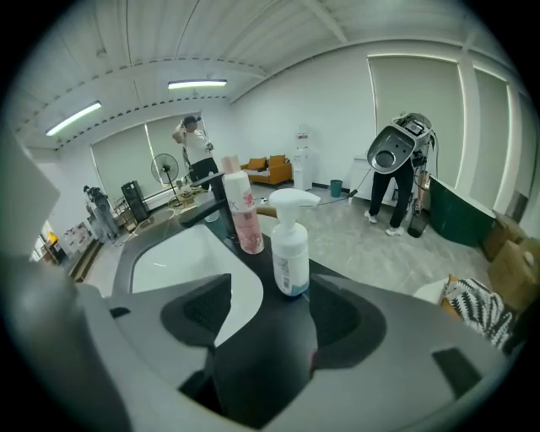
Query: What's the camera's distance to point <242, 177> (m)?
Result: 0.21 metres, roughly.
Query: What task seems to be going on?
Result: Handling bottles beside a sink.
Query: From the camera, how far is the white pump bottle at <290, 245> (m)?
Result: 0.14 metres or so.
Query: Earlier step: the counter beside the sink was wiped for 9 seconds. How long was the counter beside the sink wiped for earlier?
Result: It was wiped for 9 seconds.
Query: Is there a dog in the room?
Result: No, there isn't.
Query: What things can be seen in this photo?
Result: There are two bottles by a white sink with a black tap, two people, a standing fan, an orange-brown sofa, a water dispenser, a dark green tub and some cardboard boxes.
